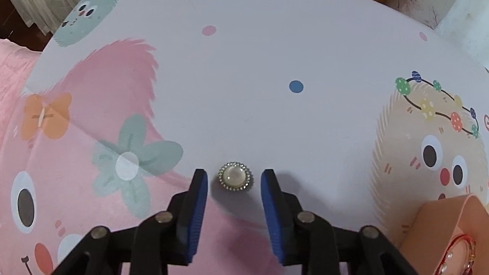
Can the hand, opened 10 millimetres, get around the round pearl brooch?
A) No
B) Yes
A
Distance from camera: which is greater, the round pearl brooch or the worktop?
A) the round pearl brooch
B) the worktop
B
